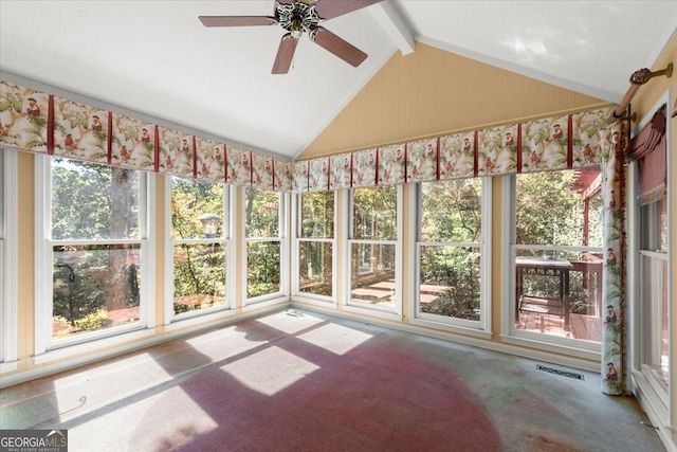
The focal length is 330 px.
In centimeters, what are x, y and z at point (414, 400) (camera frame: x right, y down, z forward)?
(57, 132, 246)

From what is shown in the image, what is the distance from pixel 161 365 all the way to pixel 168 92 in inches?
105

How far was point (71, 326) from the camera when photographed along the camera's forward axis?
10.1ft

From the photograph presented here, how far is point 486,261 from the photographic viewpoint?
3537mm

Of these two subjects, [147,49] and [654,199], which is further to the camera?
[147,49]

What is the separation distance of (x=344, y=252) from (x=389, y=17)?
2899 millimetres

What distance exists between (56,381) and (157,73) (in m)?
2.82

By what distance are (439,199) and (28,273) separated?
13.4 feet

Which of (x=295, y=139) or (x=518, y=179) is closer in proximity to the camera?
(x=518, y=179)

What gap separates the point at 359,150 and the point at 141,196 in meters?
2.65

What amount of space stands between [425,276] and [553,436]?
2.13 meters

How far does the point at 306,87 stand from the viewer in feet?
12.9

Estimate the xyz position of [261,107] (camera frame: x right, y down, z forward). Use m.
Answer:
(-0.93, -1.44, 3.96)

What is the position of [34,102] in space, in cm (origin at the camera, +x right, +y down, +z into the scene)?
(-249, -101, 267)

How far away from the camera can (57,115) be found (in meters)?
2.78

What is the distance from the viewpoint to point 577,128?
9.71ft

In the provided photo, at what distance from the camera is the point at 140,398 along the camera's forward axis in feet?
8.04

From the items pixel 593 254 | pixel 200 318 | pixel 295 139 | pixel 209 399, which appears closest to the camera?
pixel 209 399

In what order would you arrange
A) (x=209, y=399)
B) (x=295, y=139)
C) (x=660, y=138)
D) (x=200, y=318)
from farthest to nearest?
(x=295, y=139) → (x=200, y=318) → (x=209, y=399) → (x=660, y=138)

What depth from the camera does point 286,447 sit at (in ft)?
6.35

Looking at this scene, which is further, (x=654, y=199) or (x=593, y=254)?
(x=593, y=254)

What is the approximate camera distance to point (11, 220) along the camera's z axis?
2.67 m

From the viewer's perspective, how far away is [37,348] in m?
2.80
